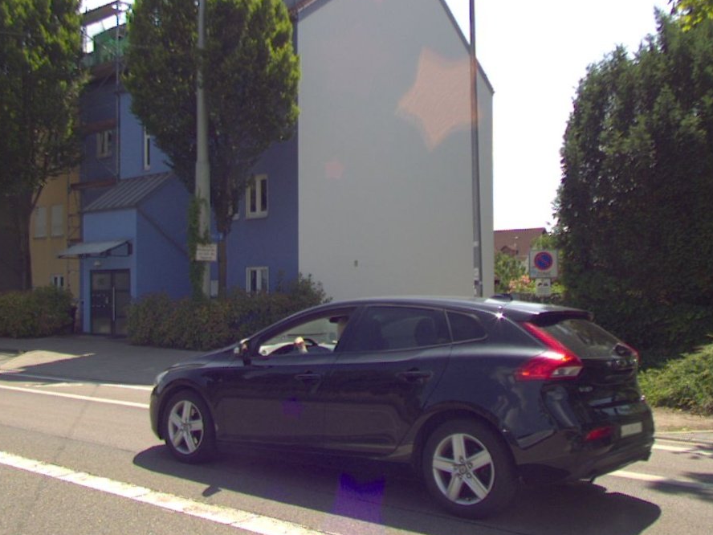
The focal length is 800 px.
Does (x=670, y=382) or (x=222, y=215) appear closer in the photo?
(x=670, y=382)

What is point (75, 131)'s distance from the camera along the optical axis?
26480mm

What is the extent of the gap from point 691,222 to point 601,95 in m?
3.05

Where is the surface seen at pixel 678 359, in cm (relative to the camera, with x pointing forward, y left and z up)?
(450, -175, -49)

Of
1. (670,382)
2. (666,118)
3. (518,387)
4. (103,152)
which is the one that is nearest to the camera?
(670,382)

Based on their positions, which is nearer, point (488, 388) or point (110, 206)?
point (488, 388)

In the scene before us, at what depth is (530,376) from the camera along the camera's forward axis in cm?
481

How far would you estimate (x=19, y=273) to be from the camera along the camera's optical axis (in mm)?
32426

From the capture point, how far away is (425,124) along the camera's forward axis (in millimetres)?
28593

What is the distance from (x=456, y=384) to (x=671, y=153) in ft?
36.0

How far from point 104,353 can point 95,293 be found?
526cm

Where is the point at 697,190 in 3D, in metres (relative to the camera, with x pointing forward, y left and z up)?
(14.52, -5.96, 1.30)

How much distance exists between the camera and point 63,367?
699 inches

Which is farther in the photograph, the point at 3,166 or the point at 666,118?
the point at 3,166

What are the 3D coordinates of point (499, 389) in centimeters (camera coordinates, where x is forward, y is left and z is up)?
(494, -86, -72)

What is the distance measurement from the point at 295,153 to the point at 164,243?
5.06m

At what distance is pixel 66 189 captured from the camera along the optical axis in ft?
100

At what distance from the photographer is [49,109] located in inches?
1003

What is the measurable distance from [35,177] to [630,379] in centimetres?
2489

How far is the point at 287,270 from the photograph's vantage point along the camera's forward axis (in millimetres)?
23304

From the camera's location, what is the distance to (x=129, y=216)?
23900mm

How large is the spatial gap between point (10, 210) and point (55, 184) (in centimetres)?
346

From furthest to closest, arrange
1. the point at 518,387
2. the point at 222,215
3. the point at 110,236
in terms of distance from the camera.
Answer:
1. the point at 110,236
2. the point at 222,215
3. the point at 518,387
